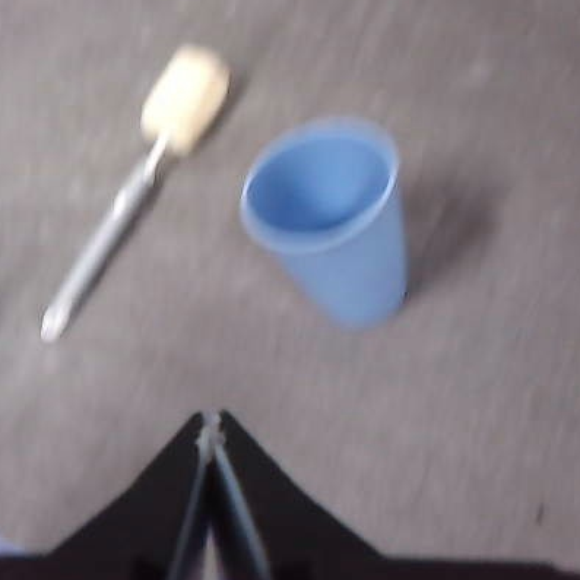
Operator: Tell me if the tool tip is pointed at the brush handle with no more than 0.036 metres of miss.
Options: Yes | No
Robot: No
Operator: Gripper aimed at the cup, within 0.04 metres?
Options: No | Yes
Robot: No
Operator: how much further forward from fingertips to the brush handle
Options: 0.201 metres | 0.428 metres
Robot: 0.428 metres
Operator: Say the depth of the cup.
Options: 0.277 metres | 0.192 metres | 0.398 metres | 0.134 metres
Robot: 0.398 metres
